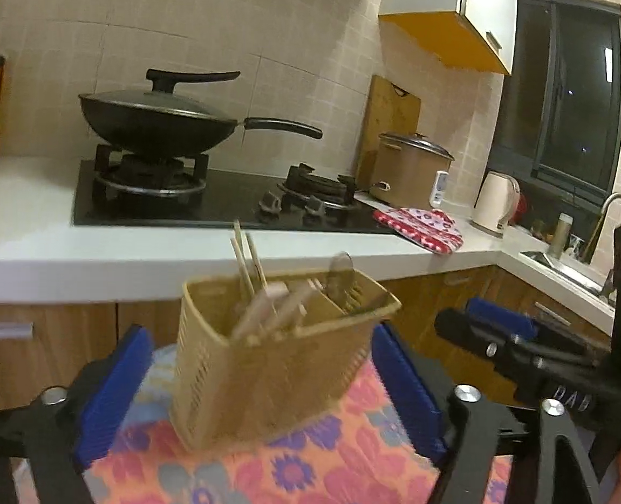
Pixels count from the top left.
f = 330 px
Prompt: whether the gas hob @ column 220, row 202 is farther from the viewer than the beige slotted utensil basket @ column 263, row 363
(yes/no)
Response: yes

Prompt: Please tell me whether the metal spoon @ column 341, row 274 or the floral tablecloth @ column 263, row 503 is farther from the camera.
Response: Of the metal spoon @ column 341, row 274 and the floral tablecloth @ column 263, row 503, the more remote from the camera is the metal spoon.

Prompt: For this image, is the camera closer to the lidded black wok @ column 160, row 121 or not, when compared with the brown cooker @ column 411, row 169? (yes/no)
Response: yes

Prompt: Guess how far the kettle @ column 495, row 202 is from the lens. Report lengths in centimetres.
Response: Looking through the camera, the kettle @ column 495, row 202 is about 116.8 centimetres away.

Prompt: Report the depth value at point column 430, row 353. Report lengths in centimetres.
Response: The distance between the lens and point column 430, row 353 is 99.3 centimetres.

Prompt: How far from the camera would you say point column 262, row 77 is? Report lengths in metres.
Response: Seen from the camera, point column 262, row 77 lies at a depth of 0.887 metres.

